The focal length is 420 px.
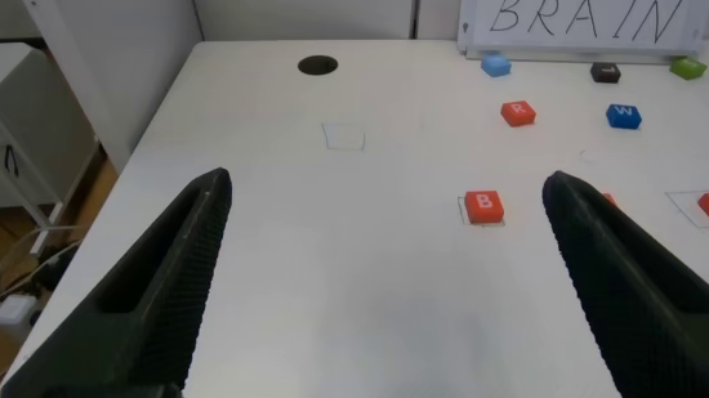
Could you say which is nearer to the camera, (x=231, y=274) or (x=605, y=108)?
(x=231, y=274)

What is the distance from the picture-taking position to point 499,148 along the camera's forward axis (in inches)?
18.60

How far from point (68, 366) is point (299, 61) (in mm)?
598

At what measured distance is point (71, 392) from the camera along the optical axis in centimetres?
6.1

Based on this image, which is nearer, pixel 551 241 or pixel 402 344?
pixel 402 344

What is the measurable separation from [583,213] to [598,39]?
62.5 cm

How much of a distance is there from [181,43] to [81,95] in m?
0.227

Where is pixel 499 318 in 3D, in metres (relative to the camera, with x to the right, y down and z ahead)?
(0.114, 0.094, 0.327)

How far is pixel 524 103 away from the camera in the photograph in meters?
0.508

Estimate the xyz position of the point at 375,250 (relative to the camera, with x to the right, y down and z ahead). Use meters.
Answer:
(0.019, 0.046, 0.374)

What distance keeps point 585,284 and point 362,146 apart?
387 millimetres

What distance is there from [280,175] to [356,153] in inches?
3.49

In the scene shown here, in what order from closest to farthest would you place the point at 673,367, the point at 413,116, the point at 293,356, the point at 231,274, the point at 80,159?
the point at 673,367 → the point at 293,356 → the point at 231,274 → the point at 413,116 → the point at 80,159

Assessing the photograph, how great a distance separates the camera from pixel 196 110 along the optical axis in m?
0.528

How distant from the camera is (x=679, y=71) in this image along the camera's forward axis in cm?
57.9

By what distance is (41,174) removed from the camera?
120.3 cm

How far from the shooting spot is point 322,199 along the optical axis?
0.418 metres

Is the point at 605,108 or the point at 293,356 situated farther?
the point at 605,108

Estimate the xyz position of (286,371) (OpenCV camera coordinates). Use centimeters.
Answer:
(-4.8, 12.4, 29.7)

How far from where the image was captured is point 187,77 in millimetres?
583

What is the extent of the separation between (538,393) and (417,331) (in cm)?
9.2

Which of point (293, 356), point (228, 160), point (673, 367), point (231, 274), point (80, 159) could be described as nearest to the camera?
point (673, 367)

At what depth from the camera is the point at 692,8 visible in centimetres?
58.4
